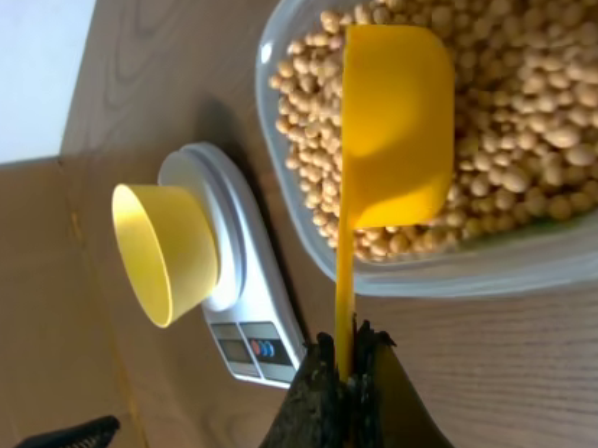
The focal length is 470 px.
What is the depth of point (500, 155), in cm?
14.4
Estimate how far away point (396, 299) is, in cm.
27.6
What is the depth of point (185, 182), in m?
0.377
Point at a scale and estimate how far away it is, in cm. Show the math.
Position in the image: (250, 320)
Edge pixels: (190, 144), (274, 386)
Size in pixels = √((274 − 190)² + (386 − 144)²) = 256 px
Physical size ≈ 21.6 cm
Distance from the camera = focal length × physical size ÷ size in pixels = 470 × 21.6 ÷ 256 = 39.7 cm
